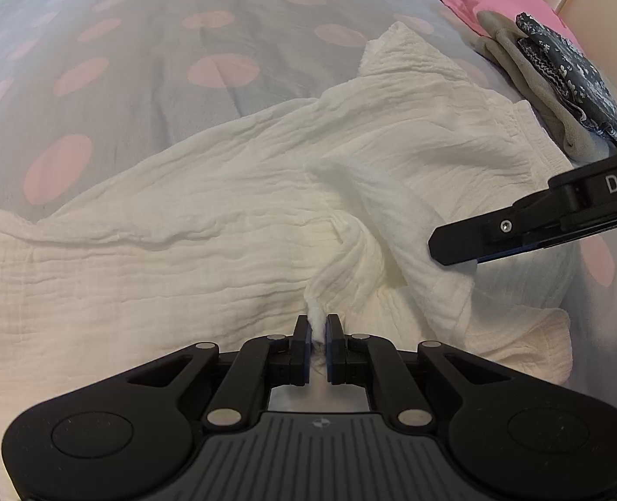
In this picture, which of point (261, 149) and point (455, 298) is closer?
point (455, 298)

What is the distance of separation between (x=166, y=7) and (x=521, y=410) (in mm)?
585

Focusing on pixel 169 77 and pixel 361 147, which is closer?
pixel 361 147

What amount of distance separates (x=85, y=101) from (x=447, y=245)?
0.34m

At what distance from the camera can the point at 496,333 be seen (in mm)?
157

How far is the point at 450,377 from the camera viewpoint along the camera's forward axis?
0.241 feet

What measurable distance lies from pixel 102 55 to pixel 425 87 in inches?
14.78

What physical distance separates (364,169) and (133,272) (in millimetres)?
142

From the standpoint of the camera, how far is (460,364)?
0.09 m

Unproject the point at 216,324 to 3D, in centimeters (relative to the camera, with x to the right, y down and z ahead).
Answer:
(-4.4, 3.6, 15.0)

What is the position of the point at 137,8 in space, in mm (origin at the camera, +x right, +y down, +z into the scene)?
(-282, -388, 363)

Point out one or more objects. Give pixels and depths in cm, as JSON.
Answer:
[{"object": "white garment", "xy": [231, 233], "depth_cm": 17.8}, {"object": "bedspread", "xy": [144, 42], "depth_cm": 30.7}]

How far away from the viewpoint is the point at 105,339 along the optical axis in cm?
13.3

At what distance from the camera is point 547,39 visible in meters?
0.30

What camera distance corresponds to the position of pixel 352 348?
4.40 inches

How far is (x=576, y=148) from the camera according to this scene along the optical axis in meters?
0.30

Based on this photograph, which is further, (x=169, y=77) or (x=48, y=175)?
(x=169, y=77)

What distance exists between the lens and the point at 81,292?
143 mm
